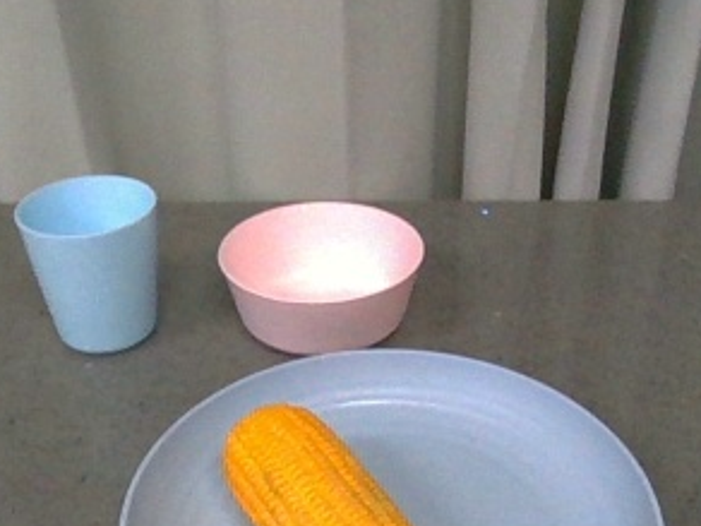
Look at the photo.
How long would a straight line from the spot at (x=632, y=188) to the spot at (x=320, y=234) be? Answer in cm.
25.9 centimetres
The spot at (x=610, y=37) — depth? Answer in cm.
65.4 centimetres
Please tell me the depth of the spot at (x=632, y=188) as seen from the camera. Answer in cm.
72.0 centimetres
Tell me the distance from the viewpoint to the spot at (x=490, y=174). Answer in cm.
70.8 centimetres
Find the difference in distance from the camera, the spot at (x=567, y=366) versus the spot at (x=562, y=488). Answer in cm.
10.3 centimetres
How far off is the spot at (x=682, y=421) from whoever took this picture? Answer in cm.
48.6 centimetres
Find the depth of the spot at (x=320, y=234). Answer in cm.
60.5 centimetres
Next, the distance between the spot at (x=567, y=366) and the spot at (x=562, y=488). Answer in cm.
11.5 centimetres
